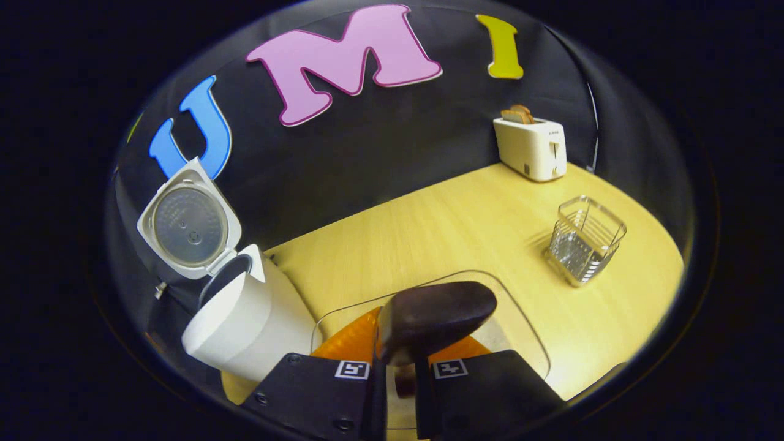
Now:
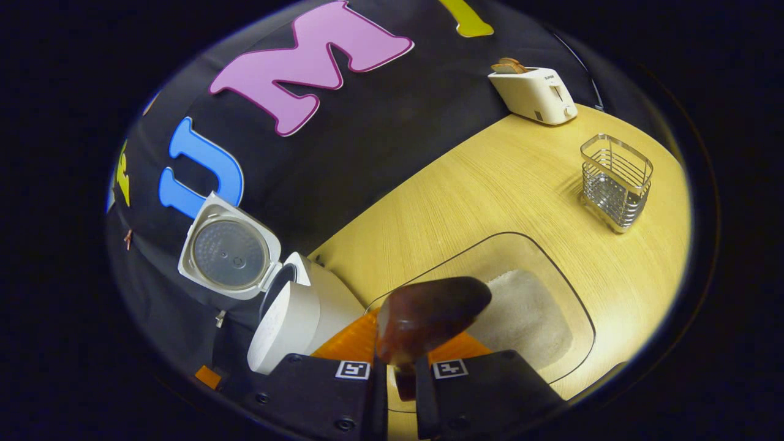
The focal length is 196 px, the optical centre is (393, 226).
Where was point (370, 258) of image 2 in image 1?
[323, 271]
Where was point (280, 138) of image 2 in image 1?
[280, 126]
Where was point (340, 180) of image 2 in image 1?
[319, 186]
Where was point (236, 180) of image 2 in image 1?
[222, 153]
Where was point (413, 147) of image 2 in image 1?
[398, 173]
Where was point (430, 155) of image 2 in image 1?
[412, 185]
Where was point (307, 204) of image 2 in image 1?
[278, 200]
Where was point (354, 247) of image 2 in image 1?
[309, 256]
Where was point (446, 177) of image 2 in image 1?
[420, 209]
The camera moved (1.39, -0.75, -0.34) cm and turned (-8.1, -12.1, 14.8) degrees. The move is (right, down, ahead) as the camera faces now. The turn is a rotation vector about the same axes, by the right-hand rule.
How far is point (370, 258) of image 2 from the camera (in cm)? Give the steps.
Same point in image 1: (323, 271)
Lens distortion: too large to triangulate
Depth by eye ≈ 48.6 cm
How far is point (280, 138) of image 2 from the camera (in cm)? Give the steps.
Same point in image 1: (280, 126)
Lens distortion: too large to triangulate
Depth by eye ≈ 32.9 cm
